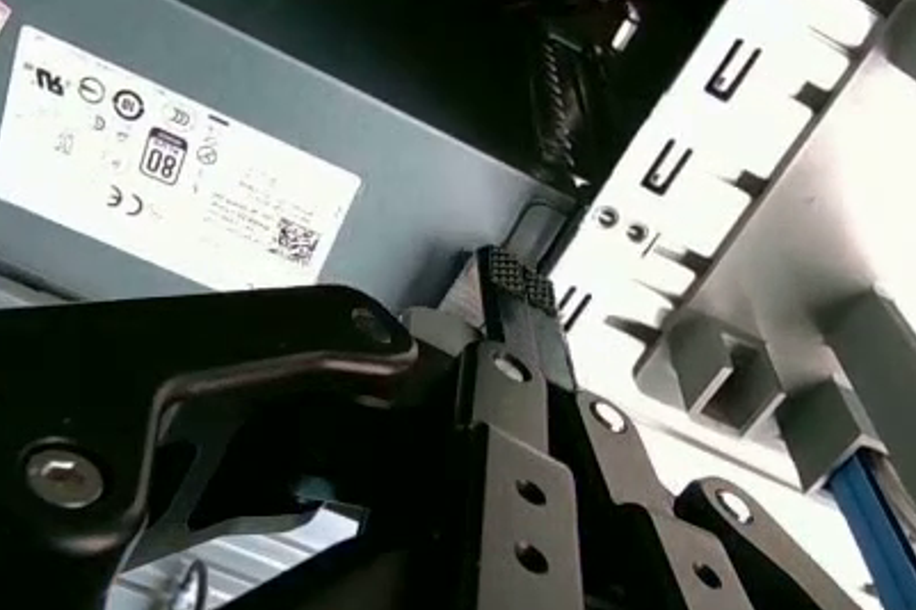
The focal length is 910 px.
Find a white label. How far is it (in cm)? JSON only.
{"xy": [108, 154], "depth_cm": 20.3}
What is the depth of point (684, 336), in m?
0.397
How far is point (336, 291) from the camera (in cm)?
11.9
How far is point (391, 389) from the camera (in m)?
0.116
